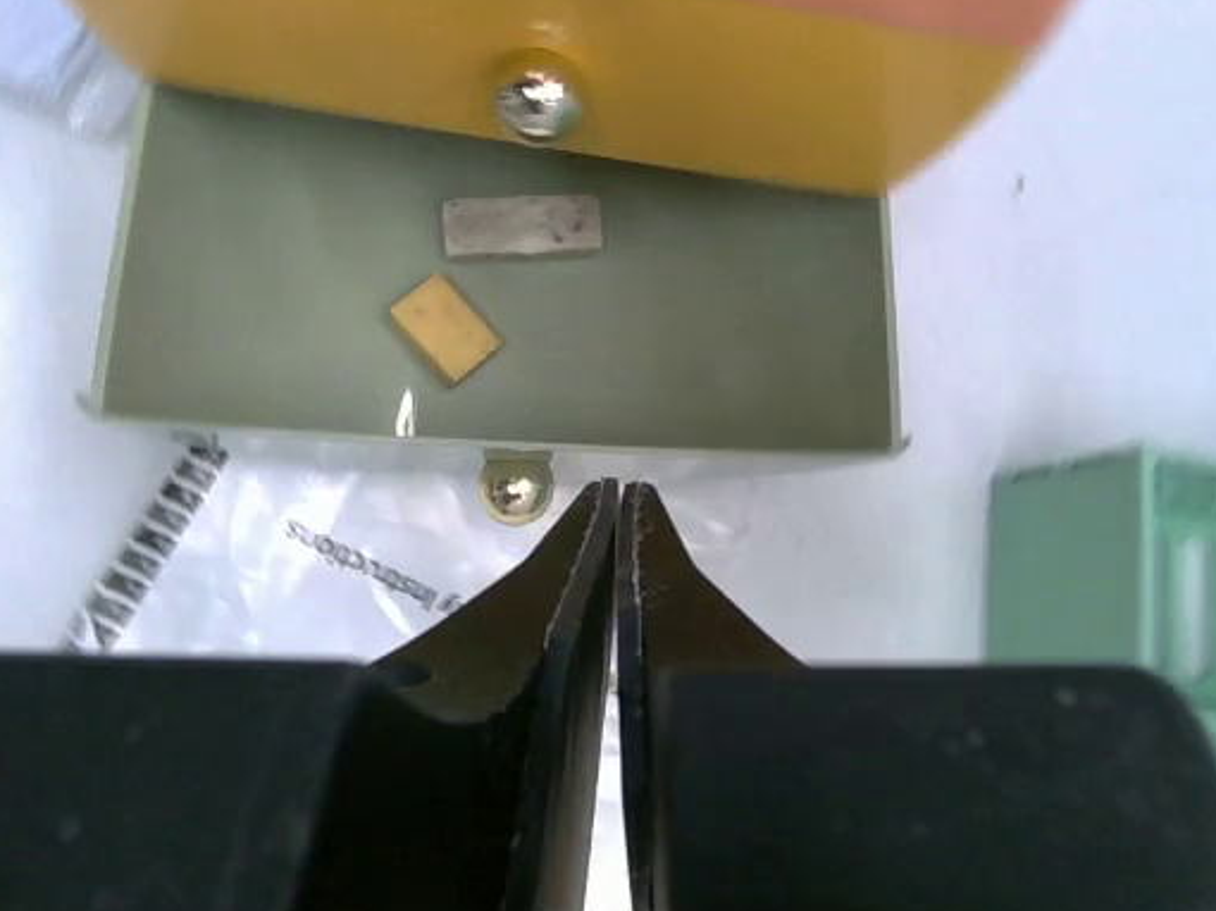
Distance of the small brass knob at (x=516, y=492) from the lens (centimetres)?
28.9 centimetres
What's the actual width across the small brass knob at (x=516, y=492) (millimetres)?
24 millimetres
